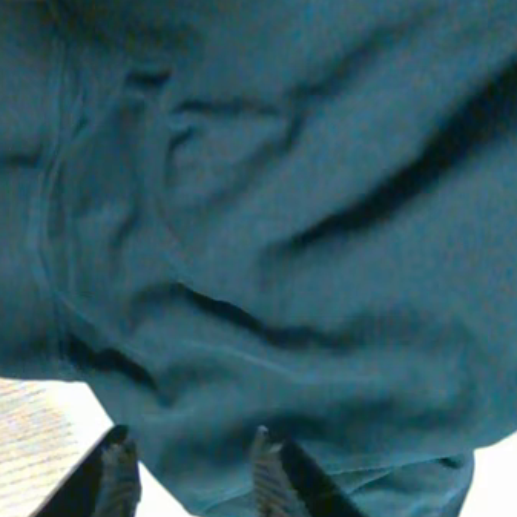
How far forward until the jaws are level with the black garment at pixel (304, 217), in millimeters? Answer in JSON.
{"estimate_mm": 188}
